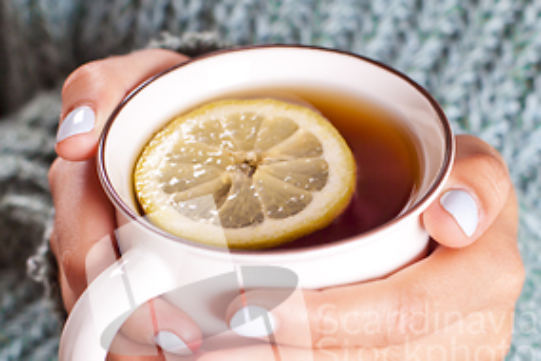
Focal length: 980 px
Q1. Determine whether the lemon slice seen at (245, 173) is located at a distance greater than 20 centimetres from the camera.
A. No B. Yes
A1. B

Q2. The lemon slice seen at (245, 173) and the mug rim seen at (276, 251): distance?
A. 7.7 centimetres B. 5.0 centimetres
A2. B

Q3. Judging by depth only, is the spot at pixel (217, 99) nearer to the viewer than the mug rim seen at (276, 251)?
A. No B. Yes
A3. A

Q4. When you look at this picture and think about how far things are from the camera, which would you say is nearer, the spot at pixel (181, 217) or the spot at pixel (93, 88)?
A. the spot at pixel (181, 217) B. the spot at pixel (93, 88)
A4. A

